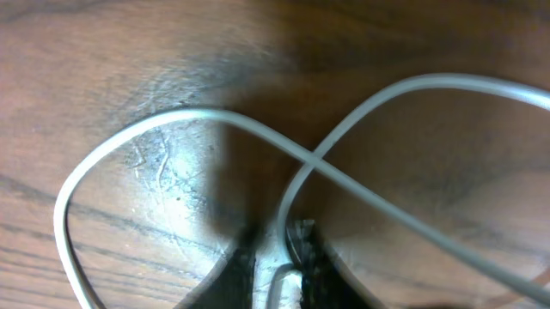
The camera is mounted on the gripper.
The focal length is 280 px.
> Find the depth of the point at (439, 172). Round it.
Approximately 9 cm.
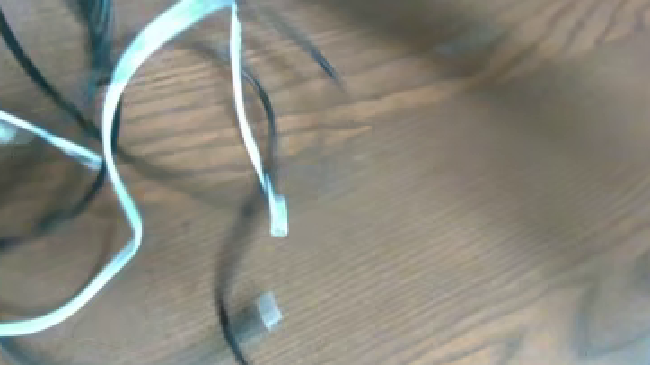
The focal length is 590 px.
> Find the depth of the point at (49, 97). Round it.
Approximately 36 cm.
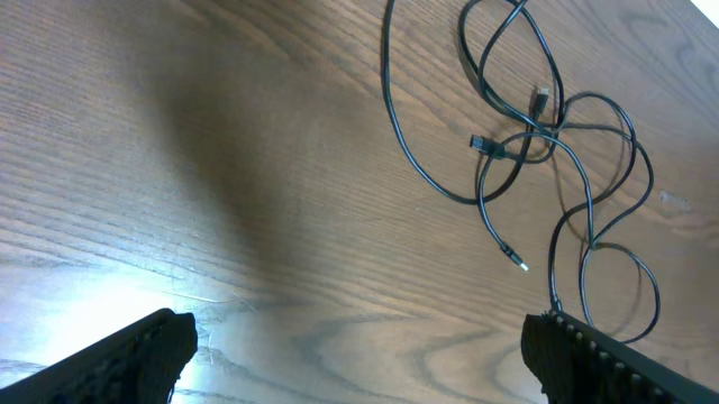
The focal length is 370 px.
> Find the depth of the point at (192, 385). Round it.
Approximately 26 cm.
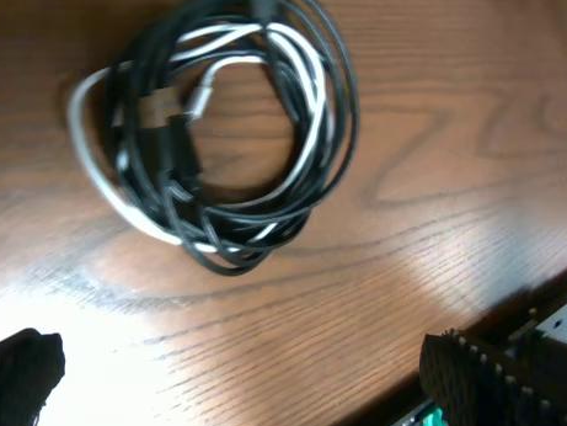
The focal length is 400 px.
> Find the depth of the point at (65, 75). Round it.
Approximately 16 cm.
